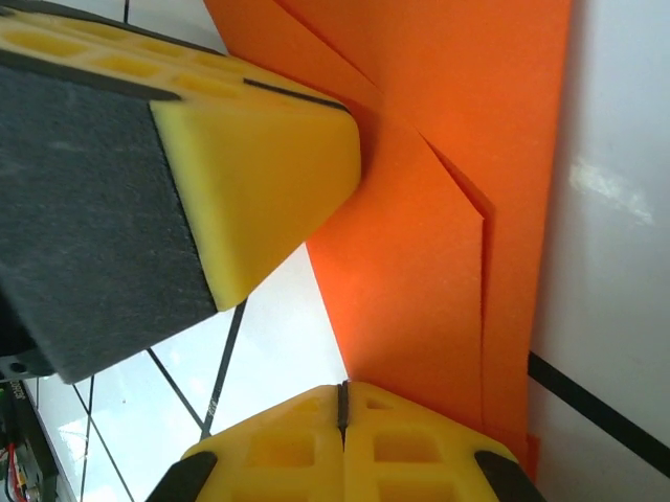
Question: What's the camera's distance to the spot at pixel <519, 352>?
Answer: 7.0 cm.

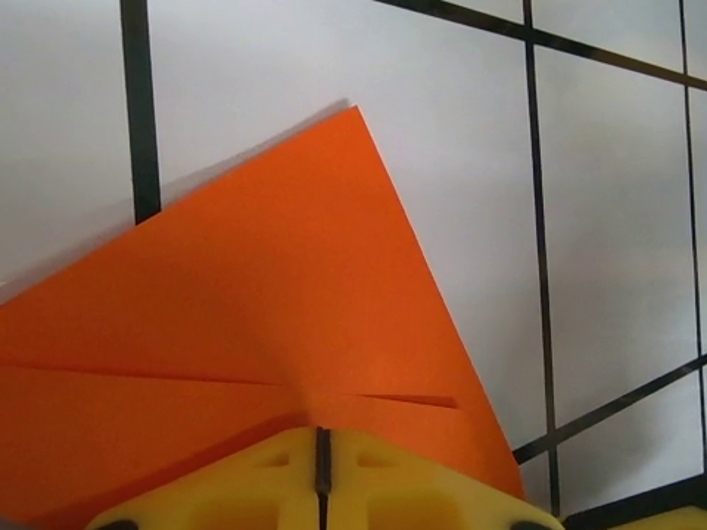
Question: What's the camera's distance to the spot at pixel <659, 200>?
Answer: 19.3 cm.

